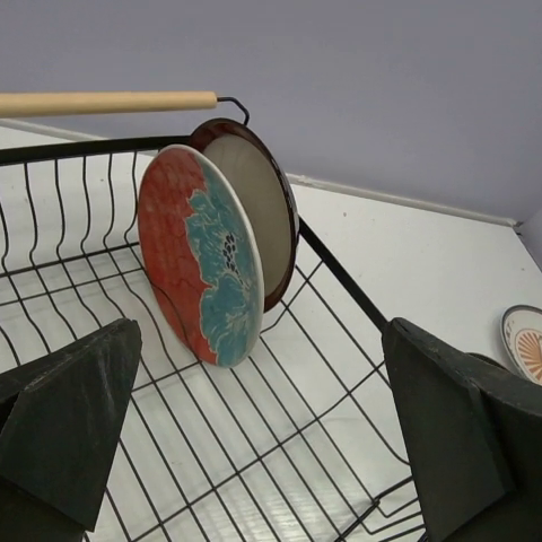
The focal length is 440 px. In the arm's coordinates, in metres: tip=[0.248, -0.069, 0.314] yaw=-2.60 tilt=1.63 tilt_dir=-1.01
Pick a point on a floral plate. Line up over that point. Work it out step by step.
Floral plate: pixel (199, 248)
Going straight down, the gripper lands at: (146, 531)
Offset right in the image: about -0.005 m (as if seen from straight overhead; perspective puts the point's pixel right of the landing spot)
Offset up in the image: about 0.218 m
Image right, in the arm's axes = (cos(yaw), sin(yaw)) = (cos(-2.60), sin(-2.60)) = (-0.857, -0.516)
Image up, in the arm's axes = (-sin(yaw), cos(yaw)) = (0.516, -0.857)
Move = offset right * image right + offset up * image up = -0.005 * (-0.857, -0.516) + 0.218 * (0.516, -0.857) = (0.117, -0.184) m
Goal = tip + move = (0.248, -0.069) + (0.117, -0.184) = (0.365, -0.253) m
Distance to move = sqrt(0.117^2 + (-0.184)^2) = 0.218 m
Lined up before the move (within 0.02 m)? 0.218 >= 0.02, so no
